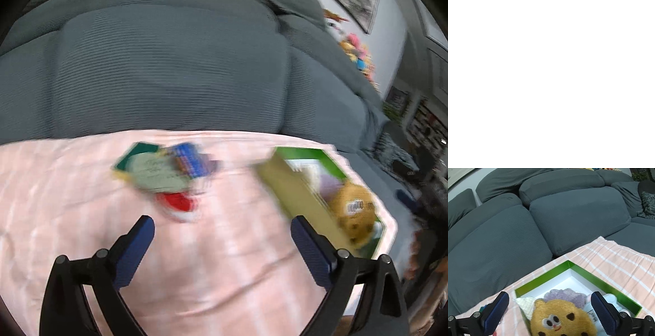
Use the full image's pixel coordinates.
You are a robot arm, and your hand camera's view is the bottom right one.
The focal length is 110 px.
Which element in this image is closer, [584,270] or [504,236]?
[584,270]

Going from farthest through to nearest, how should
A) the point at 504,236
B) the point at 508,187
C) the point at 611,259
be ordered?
the point at 508,187 > the point at 504,236 > the point at 611,259

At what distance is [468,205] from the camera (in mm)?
532

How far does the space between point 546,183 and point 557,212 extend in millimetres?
267

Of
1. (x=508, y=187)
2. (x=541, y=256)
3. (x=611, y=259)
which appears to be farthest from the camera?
(x=508, y=187)

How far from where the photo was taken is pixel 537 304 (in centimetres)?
17.5

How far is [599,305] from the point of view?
3.27 inches

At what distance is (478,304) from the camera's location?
0.418 meters

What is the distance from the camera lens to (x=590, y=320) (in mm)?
128

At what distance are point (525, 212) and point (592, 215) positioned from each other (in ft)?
1.159

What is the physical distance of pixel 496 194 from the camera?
566 mm

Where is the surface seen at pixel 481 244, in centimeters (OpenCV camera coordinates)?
(-32.0, -4.4, 41.4)

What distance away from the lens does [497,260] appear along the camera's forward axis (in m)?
0.428

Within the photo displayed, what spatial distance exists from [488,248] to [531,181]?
49.0 centimetres

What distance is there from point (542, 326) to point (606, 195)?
77.3cm

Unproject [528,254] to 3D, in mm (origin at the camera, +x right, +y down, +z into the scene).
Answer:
(-106, 8, 477)

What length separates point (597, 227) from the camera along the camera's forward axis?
0.543 meters

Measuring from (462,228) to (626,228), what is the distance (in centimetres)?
105.6

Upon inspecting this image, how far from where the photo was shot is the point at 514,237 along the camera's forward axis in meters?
0.455

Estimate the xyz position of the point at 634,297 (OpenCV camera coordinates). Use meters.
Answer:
(0.219, 0.111, 0.195)

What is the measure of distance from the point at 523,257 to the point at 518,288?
19.2 cm

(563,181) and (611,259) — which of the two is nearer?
(611,259)

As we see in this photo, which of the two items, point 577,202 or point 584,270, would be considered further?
point 577,202
